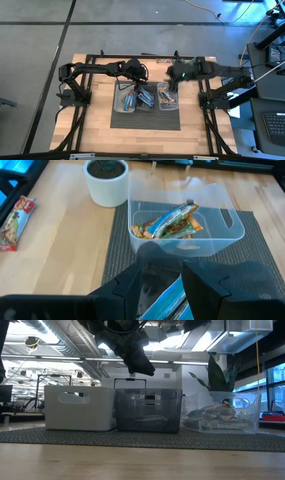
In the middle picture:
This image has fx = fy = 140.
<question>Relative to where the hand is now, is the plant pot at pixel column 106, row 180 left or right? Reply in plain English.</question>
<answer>Left, no doubt.</answer>
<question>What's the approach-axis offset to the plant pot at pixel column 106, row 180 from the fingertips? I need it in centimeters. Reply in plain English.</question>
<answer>Something like 21.0 cm.</answer>
